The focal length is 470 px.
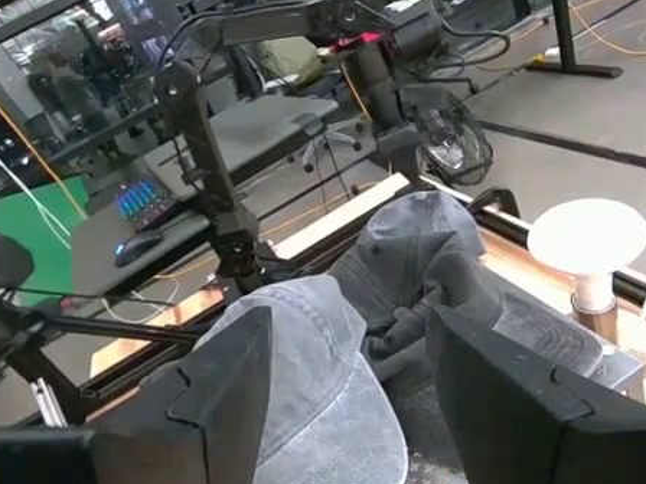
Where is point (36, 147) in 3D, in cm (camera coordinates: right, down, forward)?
(-226.0, -74.6, 358.6)

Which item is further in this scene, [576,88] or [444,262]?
[576,88]

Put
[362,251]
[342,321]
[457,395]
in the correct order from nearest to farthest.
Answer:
[457,395]
[342,321]
[362,251]

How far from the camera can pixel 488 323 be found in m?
0.369

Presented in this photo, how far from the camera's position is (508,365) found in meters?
0.074

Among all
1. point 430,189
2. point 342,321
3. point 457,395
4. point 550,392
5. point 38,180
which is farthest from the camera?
point 38,180

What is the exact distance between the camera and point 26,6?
129.14 inches

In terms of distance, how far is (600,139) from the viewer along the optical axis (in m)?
2.432

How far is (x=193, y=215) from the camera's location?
1116 millimetres

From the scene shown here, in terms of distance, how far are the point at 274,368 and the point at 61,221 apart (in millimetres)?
3758

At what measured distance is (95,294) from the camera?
3.424 feet

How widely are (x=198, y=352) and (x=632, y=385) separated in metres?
0.375

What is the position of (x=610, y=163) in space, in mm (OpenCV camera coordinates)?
(1373, -375, 2246)

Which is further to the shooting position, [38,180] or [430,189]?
[38,180]

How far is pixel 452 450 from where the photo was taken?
32.5 centimetres

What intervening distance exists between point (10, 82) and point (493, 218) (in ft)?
12.775

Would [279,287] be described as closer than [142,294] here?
Yes

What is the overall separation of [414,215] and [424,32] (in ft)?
0.836

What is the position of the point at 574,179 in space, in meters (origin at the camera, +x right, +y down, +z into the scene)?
(1.208, -0.301, 2.259)

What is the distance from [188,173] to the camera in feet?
2.365

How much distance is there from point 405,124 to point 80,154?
3.742m

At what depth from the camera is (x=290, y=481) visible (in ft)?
0.970

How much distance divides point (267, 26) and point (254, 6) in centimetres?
3.1
